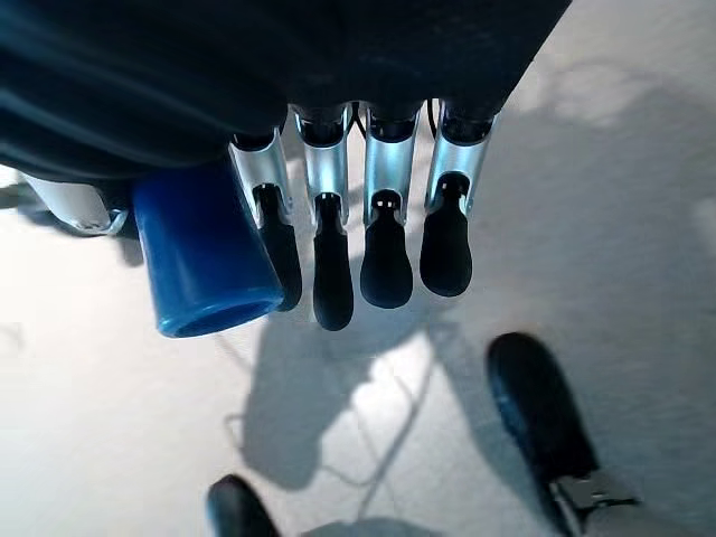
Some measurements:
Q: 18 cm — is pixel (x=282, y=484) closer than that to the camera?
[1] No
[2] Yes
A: 1
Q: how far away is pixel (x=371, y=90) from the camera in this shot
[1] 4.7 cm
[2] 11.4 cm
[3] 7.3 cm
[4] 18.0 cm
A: 3
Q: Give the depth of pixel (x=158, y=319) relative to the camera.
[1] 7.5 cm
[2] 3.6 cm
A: 1
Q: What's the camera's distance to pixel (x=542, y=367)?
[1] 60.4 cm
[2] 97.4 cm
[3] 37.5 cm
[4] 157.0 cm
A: 3
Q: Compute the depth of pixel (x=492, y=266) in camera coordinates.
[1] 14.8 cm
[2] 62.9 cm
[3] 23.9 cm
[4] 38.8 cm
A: 4
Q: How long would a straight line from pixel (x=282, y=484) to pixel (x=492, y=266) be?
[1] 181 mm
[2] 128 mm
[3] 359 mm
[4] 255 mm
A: 3
